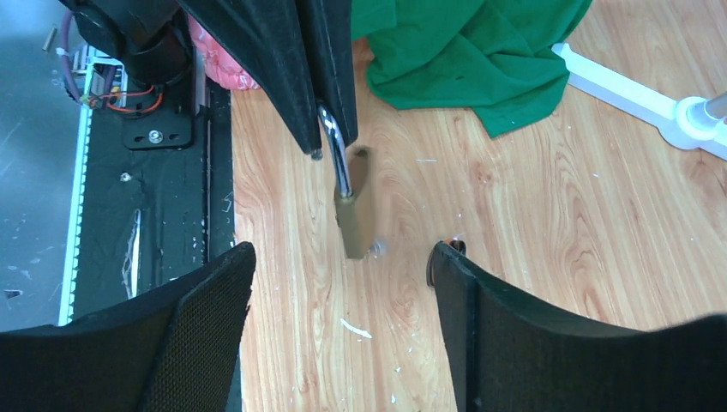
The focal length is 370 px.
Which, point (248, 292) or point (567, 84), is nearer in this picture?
point (248, 292)

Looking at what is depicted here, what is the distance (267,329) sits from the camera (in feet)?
1.149

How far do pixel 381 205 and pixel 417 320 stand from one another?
12.2 centimetres

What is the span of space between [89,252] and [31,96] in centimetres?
19.2

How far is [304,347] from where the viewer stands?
348 millimetres

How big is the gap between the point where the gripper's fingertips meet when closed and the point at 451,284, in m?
0.047

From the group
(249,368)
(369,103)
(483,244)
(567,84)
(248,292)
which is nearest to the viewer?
(248,292)

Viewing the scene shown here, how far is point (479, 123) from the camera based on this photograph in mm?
433

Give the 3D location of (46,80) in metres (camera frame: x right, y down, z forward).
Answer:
(-0.344, -0.136, 0.401)

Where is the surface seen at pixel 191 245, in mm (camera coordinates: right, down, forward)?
(-168, 42, 366)

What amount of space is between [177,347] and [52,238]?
14.67 inches

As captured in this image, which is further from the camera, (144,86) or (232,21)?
(144,86)

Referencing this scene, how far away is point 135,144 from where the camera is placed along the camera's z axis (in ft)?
1.256

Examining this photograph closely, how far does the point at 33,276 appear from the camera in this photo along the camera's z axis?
34.3 centimetres

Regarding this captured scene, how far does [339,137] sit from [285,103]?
2.1cm

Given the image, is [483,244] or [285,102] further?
[483,244]

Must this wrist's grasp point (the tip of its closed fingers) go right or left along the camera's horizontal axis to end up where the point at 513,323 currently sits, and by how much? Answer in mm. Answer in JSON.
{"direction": "right", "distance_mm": 36}

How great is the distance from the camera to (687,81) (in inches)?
18.72

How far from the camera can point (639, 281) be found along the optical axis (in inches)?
15.48

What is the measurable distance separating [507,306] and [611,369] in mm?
33

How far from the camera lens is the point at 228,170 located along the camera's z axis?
0.398 m

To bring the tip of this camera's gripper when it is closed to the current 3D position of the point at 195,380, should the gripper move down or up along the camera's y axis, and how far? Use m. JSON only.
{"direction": "down", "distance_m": 0.025}

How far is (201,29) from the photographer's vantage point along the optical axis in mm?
377

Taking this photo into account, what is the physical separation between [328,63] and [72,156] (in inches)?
15.62

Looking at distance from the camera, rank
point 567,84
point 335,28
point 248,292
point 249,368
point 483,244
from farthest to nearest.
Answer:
point 567,84 > point 483,244 > point 249,368 > point 248,292 > point 335,28

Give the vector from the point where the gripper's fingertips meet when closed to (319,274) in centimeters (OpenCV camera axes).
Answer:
(-3.5, 5.0, 22.0)

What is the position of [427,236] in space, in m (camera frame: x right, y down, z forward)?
(0.071, 0.034, 0.389)
